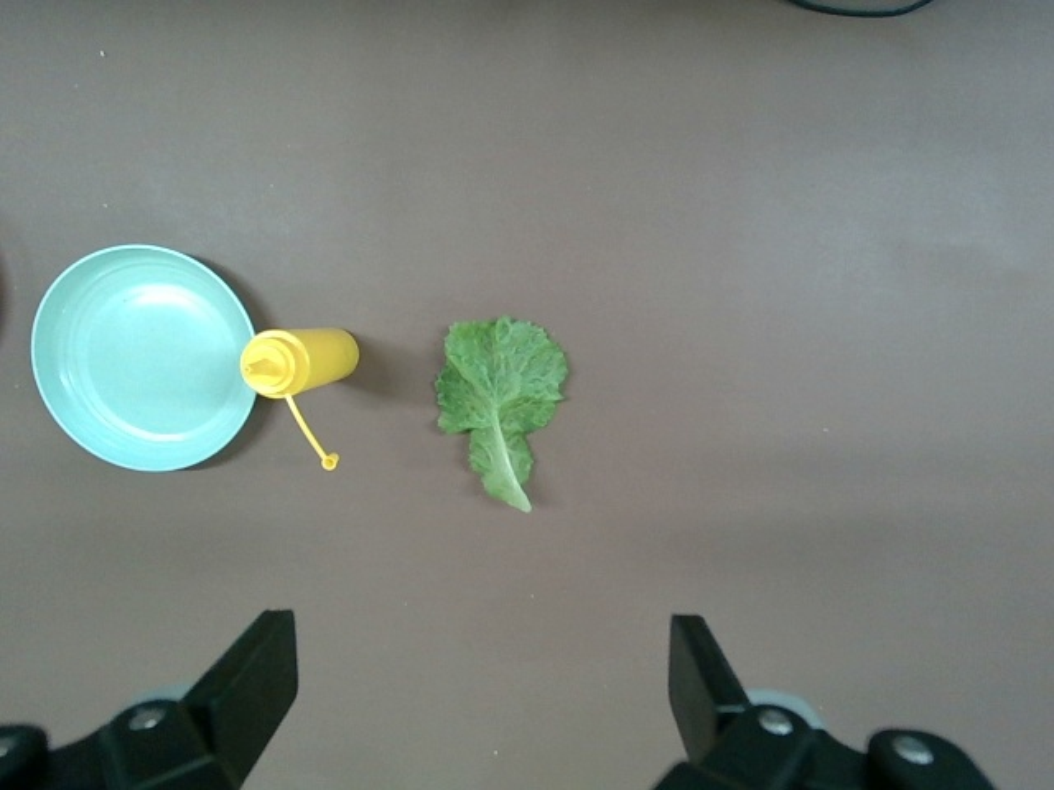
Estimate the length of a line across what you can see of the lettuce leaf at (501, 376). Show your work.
True size ≈ 13.9 cm
Edge pixels: (475, 470), (517, 321)
Apparent size = sqrt((517 - 475)^2 + (470 - 321)^2) = 155 px
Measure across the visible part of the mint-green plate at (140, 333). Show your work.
True size ≈ 19.8 cm
Edge pixels: (143, 246), (143, 469)
Apparent size = 469 - 246 = 223 px
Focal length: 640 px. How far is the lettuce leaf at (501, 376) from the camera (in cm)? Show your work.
Distance = focal length * true size / apparent size = 640 * 13.9 / 155 = 57.4 cm
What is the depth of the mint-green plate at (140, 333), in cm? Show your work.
Distance = focal length * true size / apparent size = 640 * 19.8 / 223 = 56.8 cm
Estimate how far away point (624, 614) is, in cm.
61.1
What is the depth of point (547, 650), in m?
0.617
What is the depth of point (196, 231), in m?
0.562
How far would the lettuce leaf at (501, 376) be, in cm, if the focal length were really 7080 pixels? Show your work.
Distance = focal length * true size / apparent size = 7080 * 13.9 / 155 = 634.9 cm
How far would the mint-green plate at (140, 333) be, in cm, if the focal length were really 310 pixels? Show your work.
Distance = focal length * true size / apparent size = 310 * 19.8 / 223 = 27.5 cm
